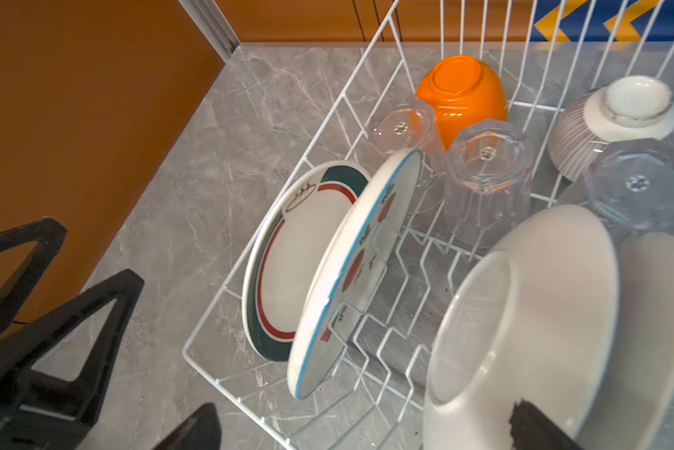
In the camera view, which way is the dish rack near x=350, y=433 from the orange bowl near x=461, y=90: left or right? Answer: left
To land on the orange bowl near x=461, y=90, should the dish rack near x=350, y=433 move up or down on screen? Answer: up
